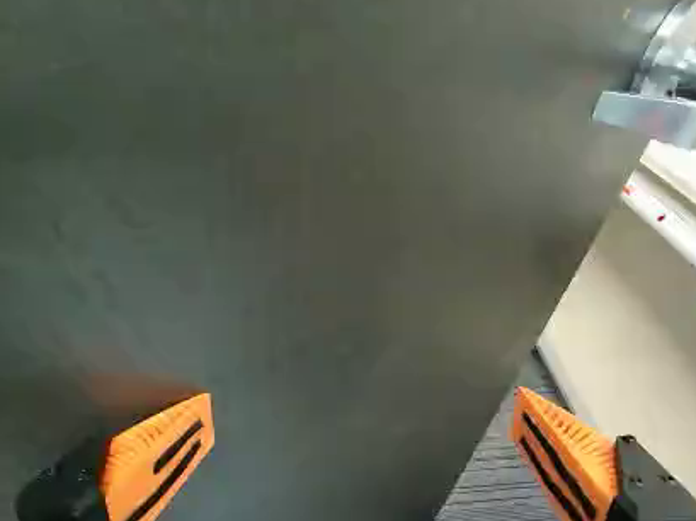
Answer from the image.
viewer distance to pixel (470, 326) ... 33.9 cm.
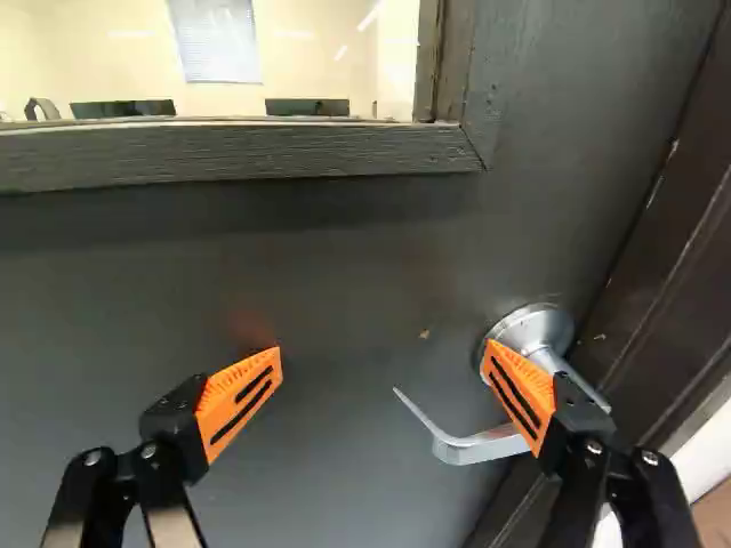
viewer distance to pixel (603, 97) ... 14.7 cm.
